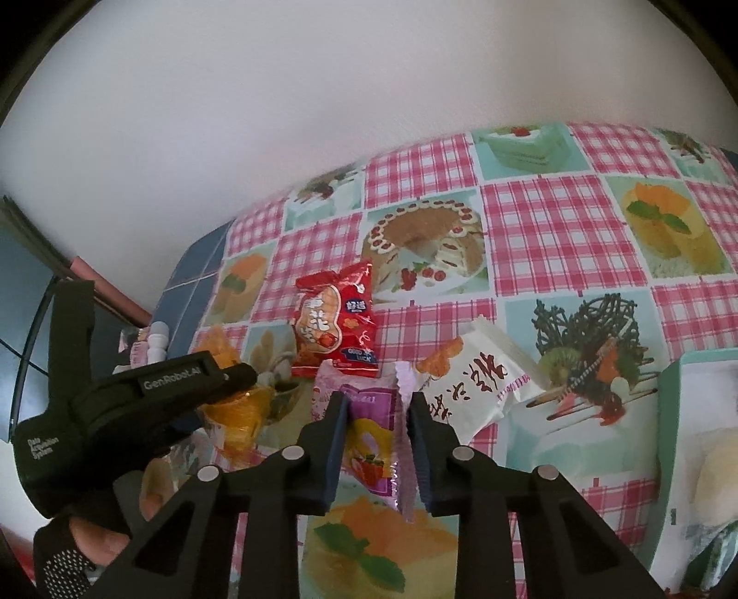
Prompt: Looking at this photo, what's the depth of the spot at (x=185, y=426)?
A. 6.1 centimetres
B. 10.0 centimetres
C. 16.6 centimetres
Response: C

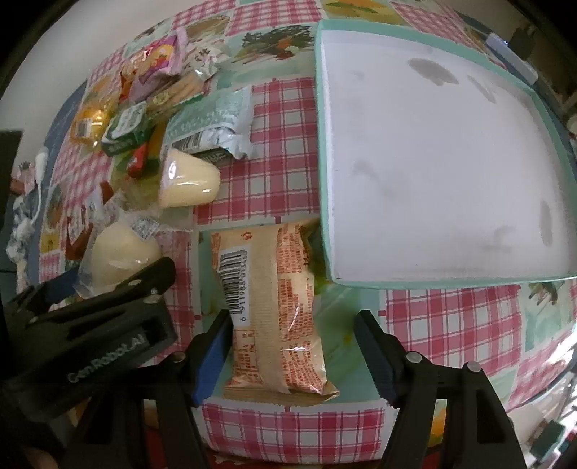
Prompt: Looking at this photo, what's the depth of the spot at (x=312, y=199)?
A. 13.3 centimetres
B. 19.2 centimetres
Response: A

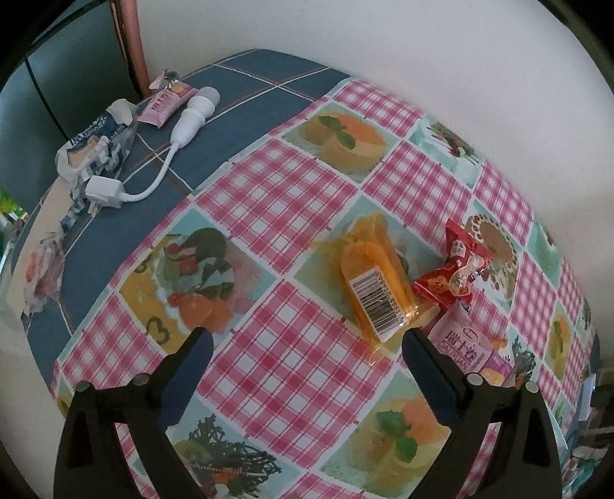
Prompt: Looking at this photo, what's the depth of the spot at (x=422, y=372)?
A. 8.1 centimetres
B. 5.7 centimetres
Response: A

